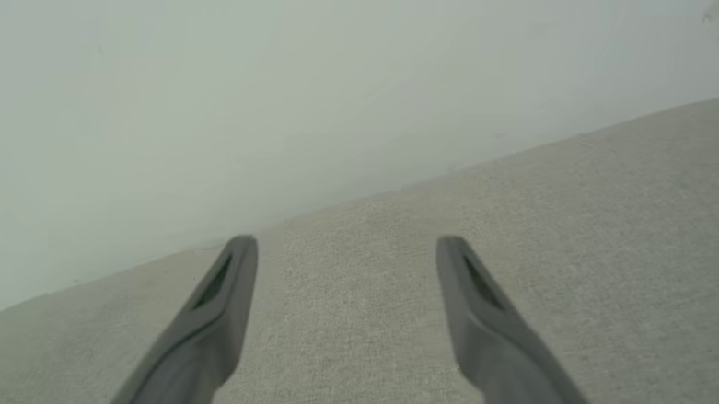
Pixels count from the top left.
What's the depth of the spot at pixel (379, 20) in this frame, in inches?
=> 23.1 in
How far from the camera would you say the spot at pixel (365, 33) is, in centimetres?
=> 59.6 cm
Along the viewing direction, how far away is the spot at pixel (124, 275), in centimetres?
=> 55.4 cm
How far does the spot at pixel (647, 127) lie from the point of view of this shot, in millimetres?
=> 431 mm
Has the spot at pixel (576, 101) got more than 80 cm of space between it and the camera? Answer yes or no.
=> no
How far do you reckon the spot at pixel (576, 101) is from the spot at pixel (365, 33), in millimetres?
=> 299 mm
